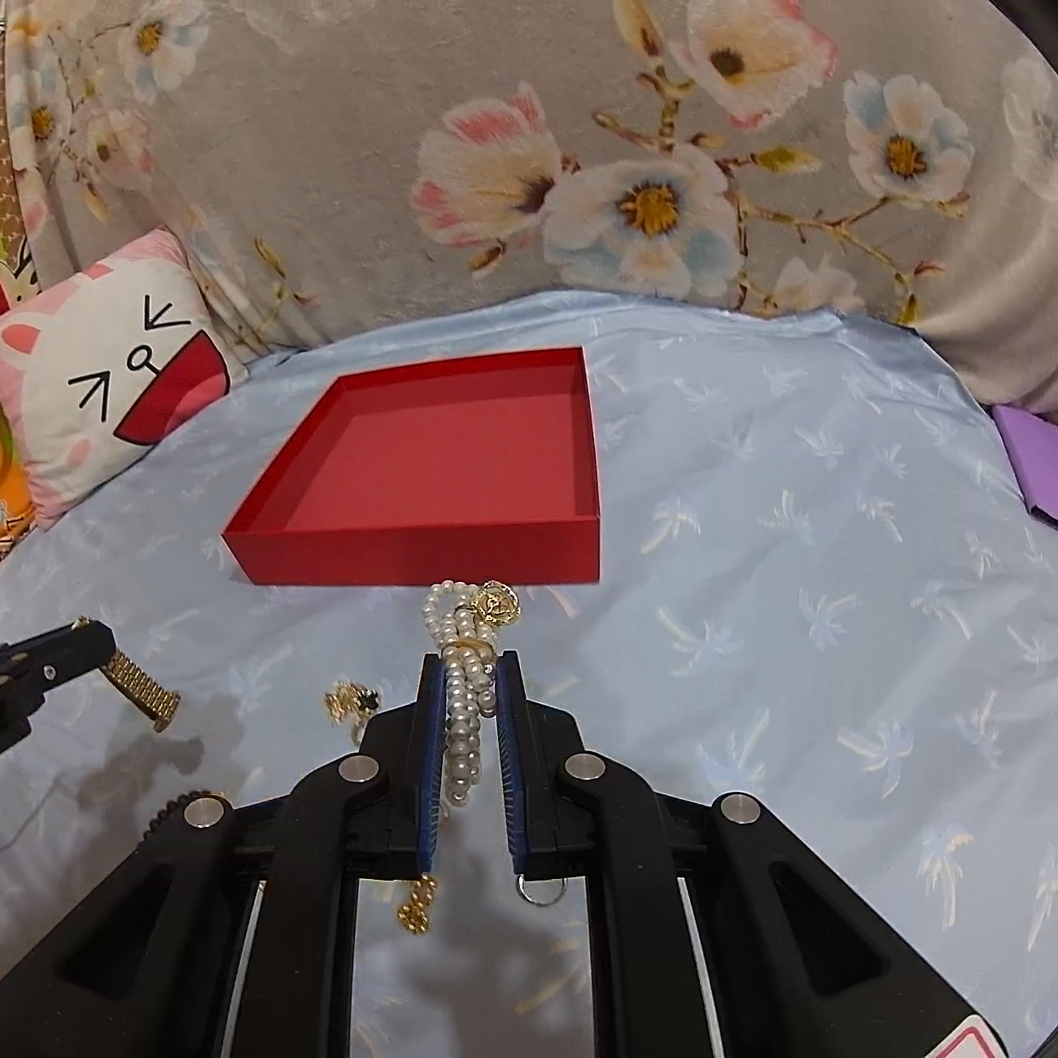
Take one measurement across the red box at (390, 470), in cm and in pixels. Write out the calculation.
True span ~ 25.7 cm
Edge pixels: (263, 474), (595, 464)
Apparent span = sqrt((595 - 263)**2 + (474 - 464)**2) = 332 px
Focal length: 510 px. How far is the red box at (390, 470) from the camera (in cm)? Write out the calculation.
Depth = focal length * true span / apparent span = 510 * 25.7 / 332 = 39.5 cm
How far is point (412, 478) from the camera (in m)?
0.399
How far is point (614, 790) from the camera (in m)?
0.066
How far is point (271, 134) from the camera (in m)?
0.409
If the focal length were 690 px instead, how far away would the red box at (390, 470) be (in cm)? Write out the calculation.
Depth = focal length * true span / apparent span = 690 * 25.7 / 332 = 53.4 cm
